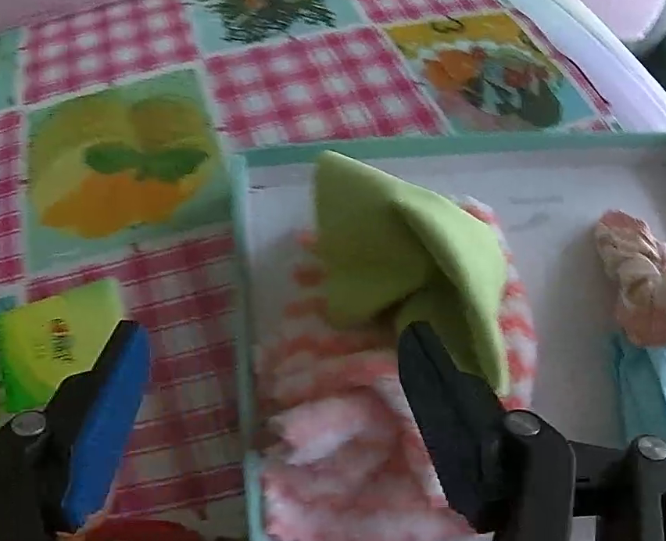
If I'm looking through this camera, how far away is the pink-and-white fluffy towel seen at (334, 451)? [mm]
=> 172
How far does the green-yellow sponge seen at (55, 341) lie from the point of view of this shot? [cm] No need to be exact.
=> 17
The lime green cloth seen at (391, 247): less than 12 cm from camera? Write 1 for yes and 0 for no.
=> 0
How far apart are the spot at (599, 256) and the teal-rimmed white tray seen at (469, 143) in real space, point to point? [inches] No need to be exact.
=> 4
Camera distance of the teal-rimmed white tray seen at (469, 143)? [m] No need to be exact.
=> 0.23
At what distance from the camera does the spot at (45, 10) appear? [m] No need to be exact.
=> 0.30
